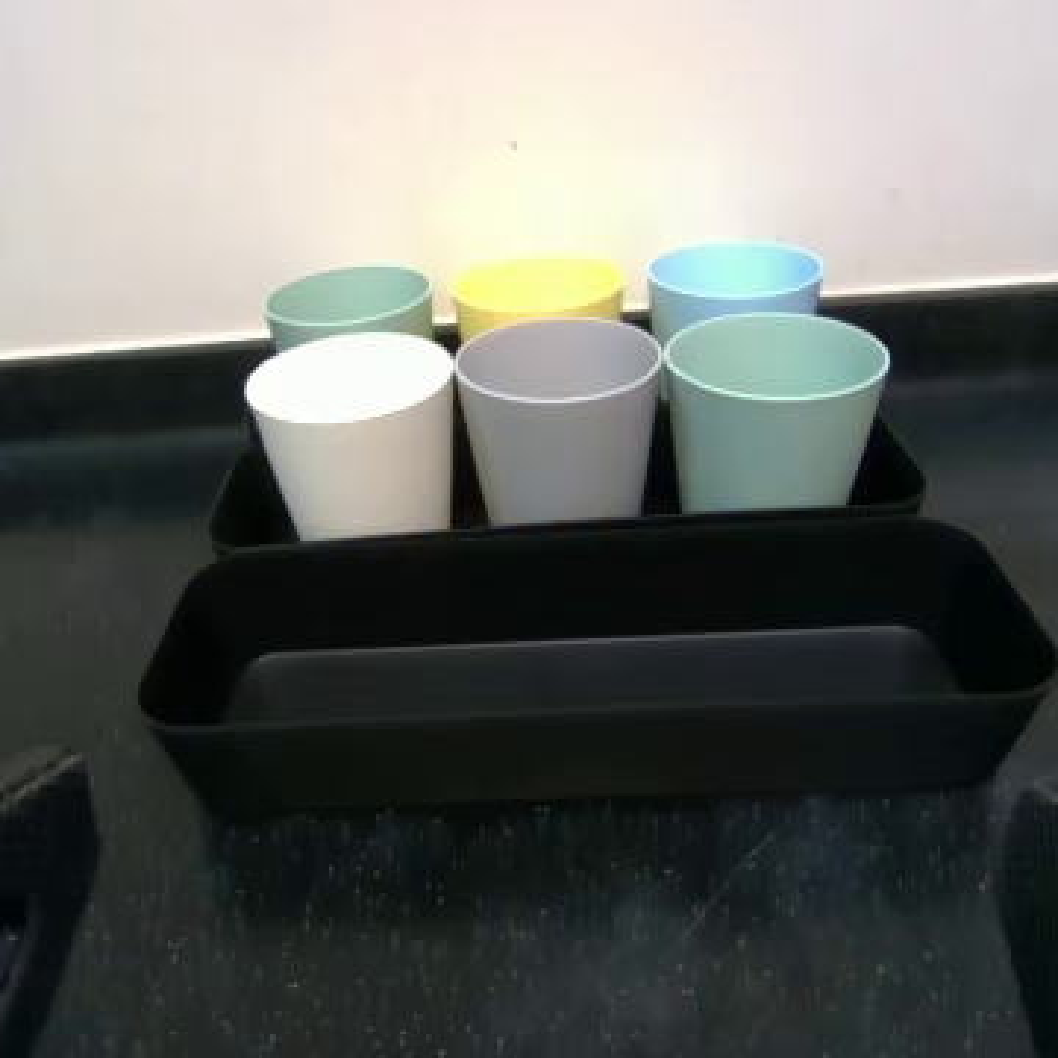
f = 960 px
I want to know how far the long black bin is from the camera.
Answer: Somewhere near 26.5 centimeters.
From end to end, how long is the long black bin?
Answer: Around 26.1 centimeters, longest side.
